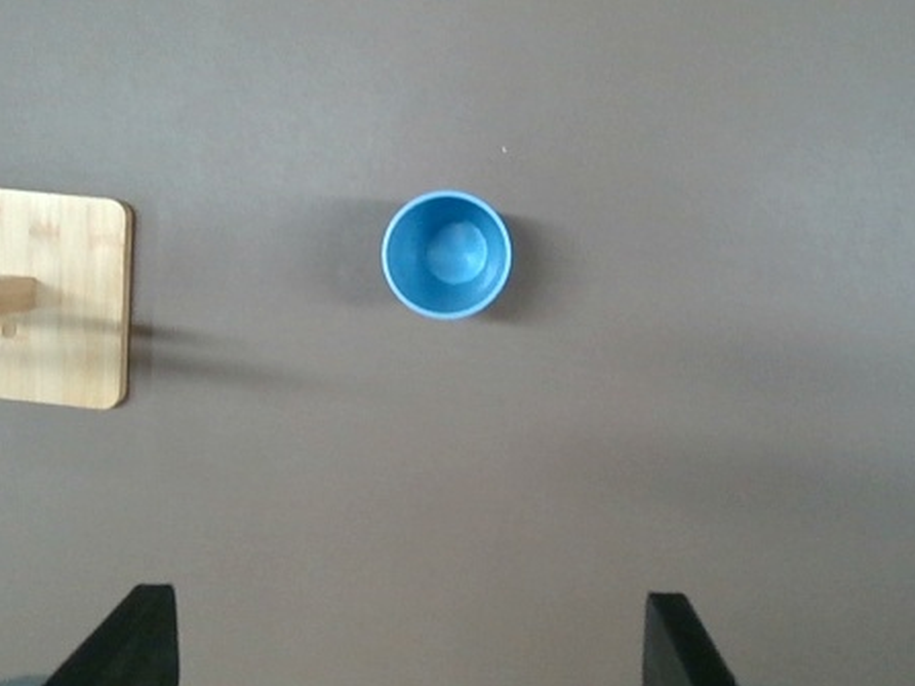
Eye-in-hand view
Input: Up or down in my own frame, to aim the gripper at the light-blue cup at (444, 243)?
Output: Up.
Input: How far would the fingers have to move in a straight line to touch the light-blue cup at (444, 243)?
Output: Roughly 44.0 cm.
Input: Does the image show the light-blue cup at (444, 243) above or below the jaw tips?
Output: Above.
